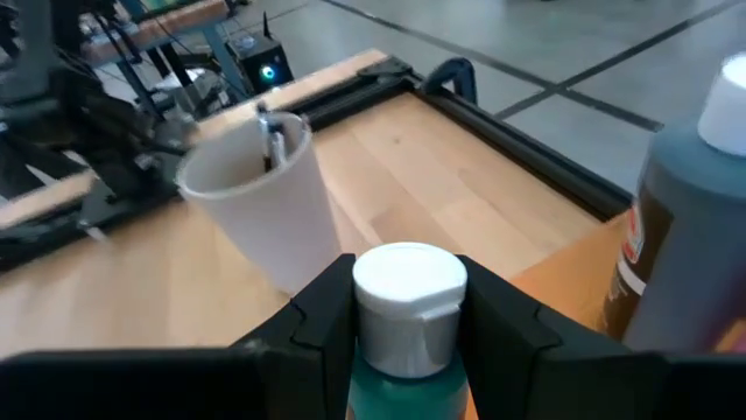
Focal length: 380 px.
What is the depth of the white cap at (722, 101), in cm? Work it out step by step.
Physical size ≈ 2.6 cm
Edge pixels: (722, 67), (722, 151)
Apparent size = 151 - 67 = 84 px
Depth = focal length * physical size / apparent size = 380 * 2.6 / 84 = 11.8 cm
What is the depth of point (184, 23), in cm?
141.7
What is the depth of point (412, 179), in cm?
37.4
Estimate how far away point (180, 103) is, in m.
2.46
